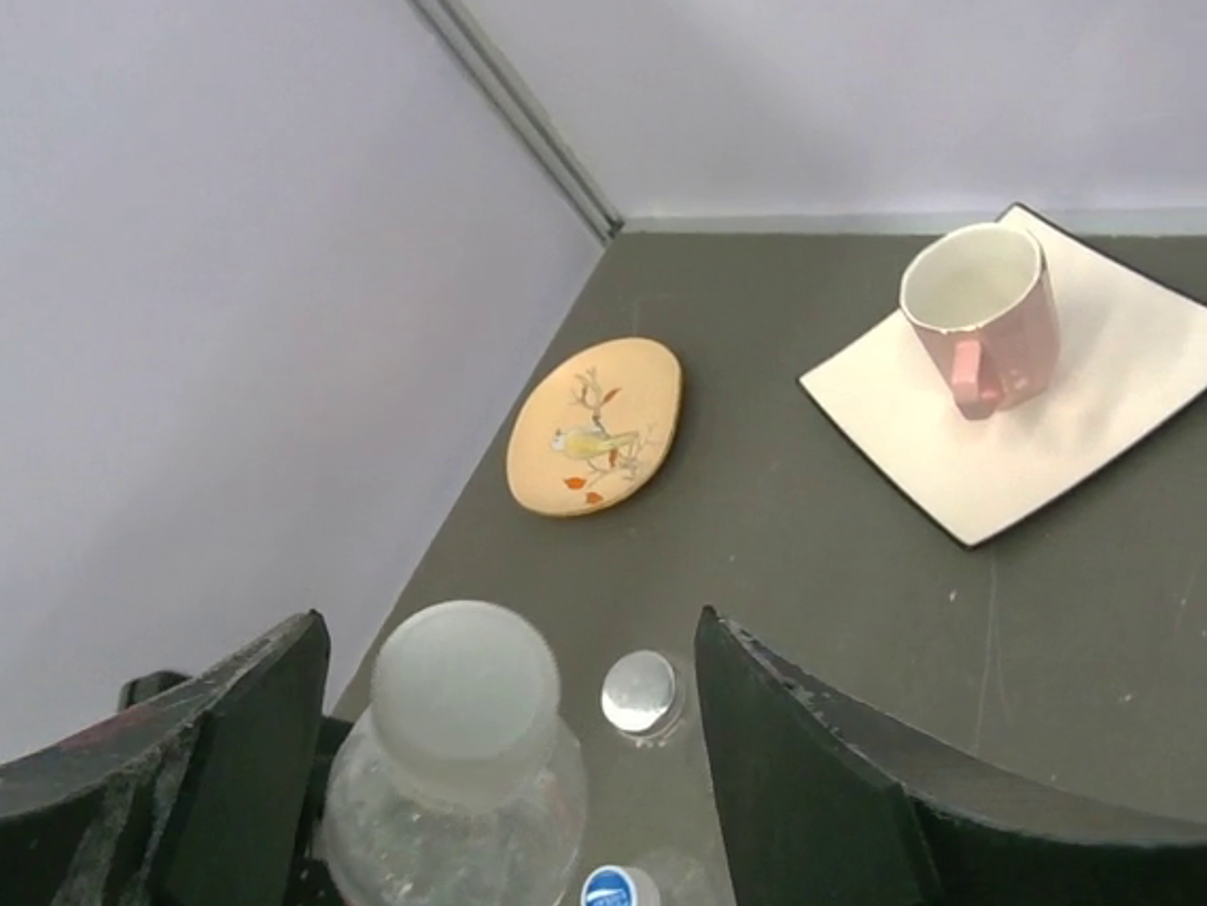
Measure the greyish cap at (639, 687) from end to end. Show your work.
True size ≈ 5.1 cm
Edge pixels: (639, 650), (639, 733)
Size in the image = 733 - 650 = 83 px
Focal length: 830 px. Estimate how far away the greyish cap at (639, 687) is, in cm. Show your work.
Distance = focal length · true size / size in the image = 830 · 5.1 / 83 = 51.0 cm
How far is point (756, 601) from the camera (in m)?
0.638
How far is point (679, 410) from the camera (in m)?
0.776
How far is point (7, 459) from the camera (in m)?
0.670
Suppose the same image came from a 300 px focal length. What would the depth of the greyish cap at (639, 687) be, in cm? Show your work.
Distance = focal length · true size / size in the image = 300 · 5.1 / 83 = 18.4 cm
